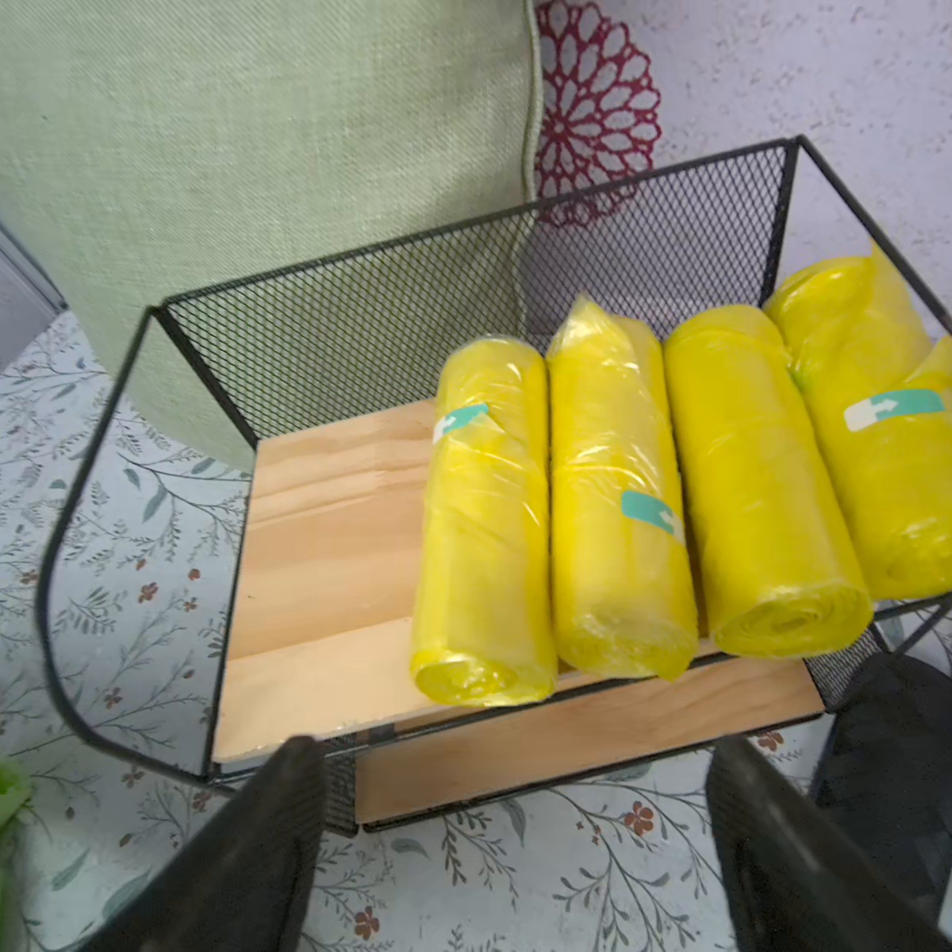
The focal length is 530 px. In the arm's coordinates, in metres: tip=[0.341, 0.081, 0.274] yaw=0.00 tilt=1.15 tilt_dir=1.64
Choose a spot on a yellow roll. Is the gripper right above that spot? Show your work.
Yellow roll: at (481, 629)
Going straight down, the gripper lands at: (589, 879)
Offset right in the picture ≈ -0.020 m
Offset up in the picture ≈ 0.047 m
Picture right, in the arm's axes = (cos(yaw), sin(yaw)) = (cos(0.00), sin(0.00)) = (1.000, 0.000)
Picture up, in the arm's axes = (-sin(yaw), cos(yaw)) = (0.000, 1.000)
Move = offset right × picture right + offset up × picture up = -0.020 × (1.000, 0.000) + 0.047 × (0.000, 1.000) = (-0.020, 0.047) m
Goal = tip + move = (0.341, 0.081) + (-0.020, 0.047) = (0.321, 0.128) m
Length of the move = √((-0.020)² + 0.047²) = 0.051 m
Lined up (within 0.02 m)? 0.051 ≥ 0.02, so no
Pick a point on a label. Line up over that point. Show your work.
Label: at (466, 414)
Going straight down, the gripper lands at: (589, 879)
Offset right in the picture ≈ -0.029 m
Offset up in the picture ≈ 0.130 m
Picture right, in the arm's axes = (cos(yaw), sin(yaw)) = (cos(0.00), sin(0.00)) = (1.000, 0.000)
Picture up, in the arm's axes = (-sin(yaw), cos(yaw)) = (0.000, 1.000)
Move = offset right × picture right + offset up × picture up = -0.029 × (1.000, 0.000) + 0.130 × (0.000, 1.000) = (-0.029, 0.130) m
Goal = tip + move = (0.341, 0.081) + (-0.029, 0.130) = (0.312, 0.211) m
Length of the move = √((-0.029)² + 0.130²) = 0.133 m
Already lined up (within 0.02 m)? 0.133 ≥ 0.02, so no
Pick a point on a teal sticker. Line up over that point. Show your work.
Teal sticker: at (888, 404)
Going straight down, the gripper lands at: (589, 879)
Offset right in the picture ≈ 0.122 m
Offset up in the picture ≈ 0.112 m
Picture right, in the arm's axes = (cos(yaw), sin(yaw)) = (cos(0.00), sin(0.00)) = (1.000, 0.000)
Picture up, in the arm's axes = (-sin(yaw), cos(yaw)) = (0.000, 1.000)
Move = offset right × picture right + offset up × picture up = 0.122 × (1.000, 0.000) + 0.112 × (0.000, 1.000) = (0.122, 0.112) m
Goal = tip + move = (0.341, 0.081) + (0.122, 0.112) = (0.463, 0.193) m
Length of the move = √(0.122² + 0.112²) = 0.166 m
Already lined up (within 0.02 m)? 0.166 ≥ 0.02, so no
